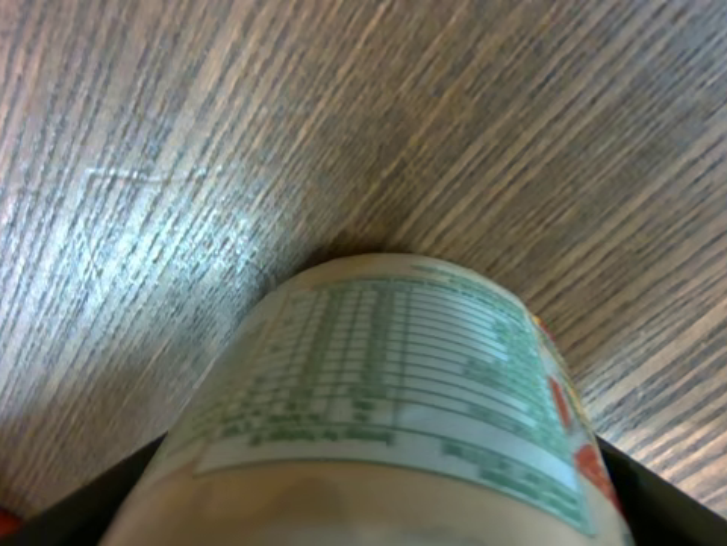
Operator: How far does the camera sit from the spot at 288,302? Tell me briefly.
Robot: Measured from the camera, the spot at 288,302 is 8.7 centimetres away.
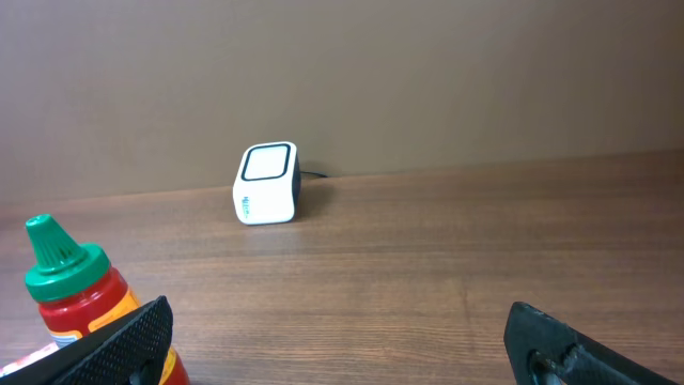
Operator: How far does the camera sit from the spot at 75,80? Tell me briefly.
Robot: Measured from the camera, the spot at 75,80 is 61.1 centimetres away.
